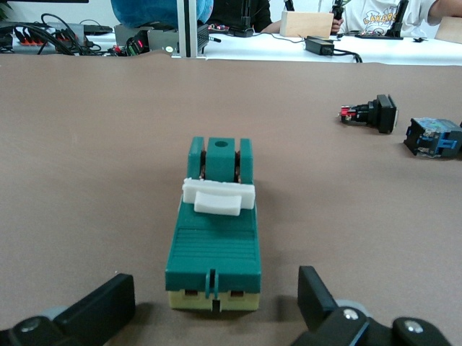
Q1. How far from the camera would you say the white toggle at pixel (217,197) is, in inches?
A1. Close to 6 in.

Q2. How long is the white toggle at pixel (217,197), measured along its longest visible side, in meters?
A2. That's around 0.04 m.

